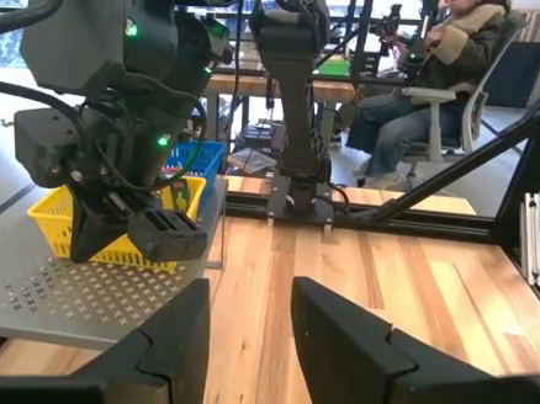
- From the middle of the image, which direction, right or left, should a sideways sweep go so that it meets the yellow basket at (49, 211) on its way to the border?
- left
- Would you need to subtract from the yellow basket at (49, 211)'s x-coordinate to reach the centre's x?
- no
